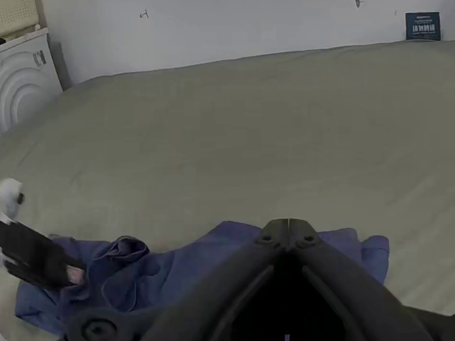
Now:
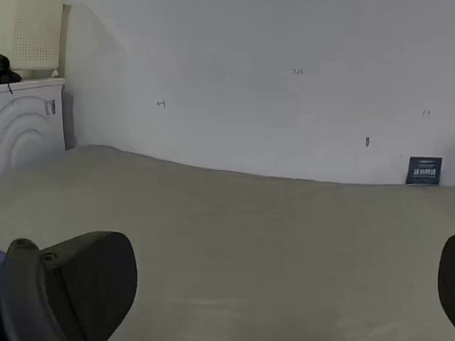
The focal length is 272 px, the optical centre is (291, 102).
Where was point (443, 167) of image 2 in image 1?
[442, 21]
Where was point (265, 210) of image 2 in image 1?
[261, 76]
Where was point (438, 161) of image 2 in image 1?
[436, 15]
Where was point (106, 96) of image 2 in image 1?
[90, 29]
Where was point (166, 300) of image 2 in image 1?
[161, 165]
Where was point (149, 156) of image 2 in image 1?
[143, 70]
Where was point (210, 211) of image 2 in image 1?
[206, 89]
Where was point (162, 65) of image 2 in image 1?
out of view
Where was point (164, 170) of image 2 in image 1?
[158, 74]
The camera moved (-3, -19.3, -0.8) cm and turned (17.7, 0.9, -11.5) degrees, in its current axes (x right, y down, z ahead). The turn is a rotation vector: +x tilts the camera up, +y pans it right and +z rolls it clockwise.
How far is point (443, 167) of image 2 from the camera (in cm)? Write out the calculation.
Match in image 1: (442, 21)
Lens distortion: too large to triangulate
Depth ≈ 118.0 cm
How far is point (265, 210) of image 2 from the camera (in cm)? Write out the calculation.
Match in image 1: (261, 76)
Lens distortion: too large to triangulate
Depth ≈ 84.4 cm
